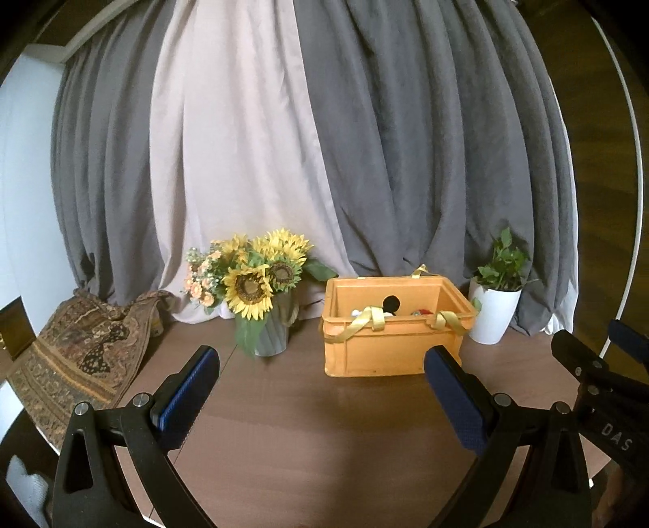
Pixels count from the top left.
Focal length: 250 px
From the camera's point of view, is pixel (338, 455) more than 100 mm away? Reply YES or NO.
YES
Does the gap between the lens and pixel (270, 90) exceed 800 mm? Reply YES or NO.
NO
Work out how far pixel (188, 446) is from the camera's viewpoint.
290 mm
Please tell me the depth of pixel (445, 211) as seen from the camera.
494 mm
